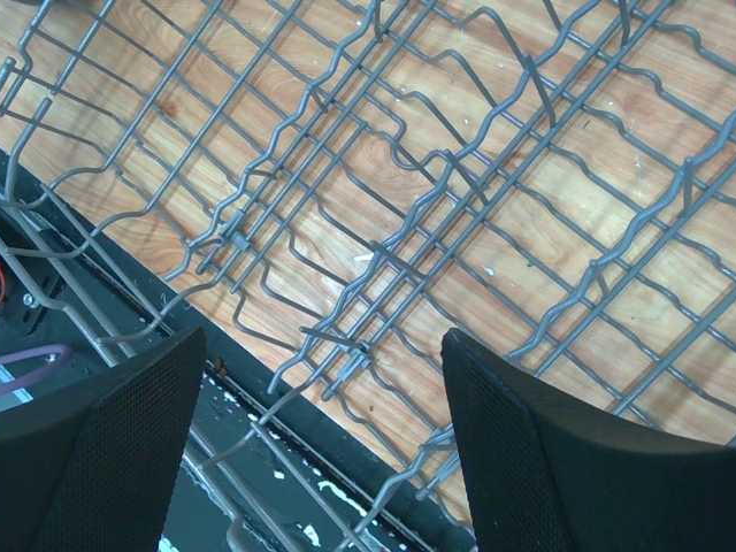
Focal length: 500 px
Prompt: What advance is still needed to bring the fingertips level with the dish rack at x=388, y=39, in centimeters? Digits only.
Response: 25.6

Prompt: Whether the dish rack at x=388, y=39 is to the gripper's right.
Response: yes

